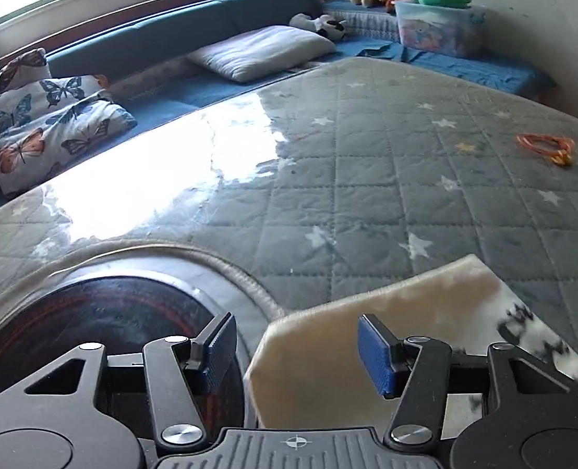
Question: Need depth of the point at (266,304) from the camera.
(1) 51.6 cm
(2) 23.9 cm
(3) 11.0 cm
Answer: (2) 23.9 cm

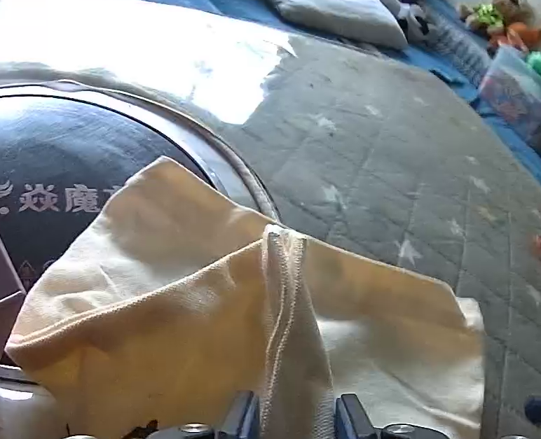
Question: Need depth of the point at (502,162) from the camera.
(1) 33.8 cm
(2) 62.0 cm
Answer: (2) 62.0 cm

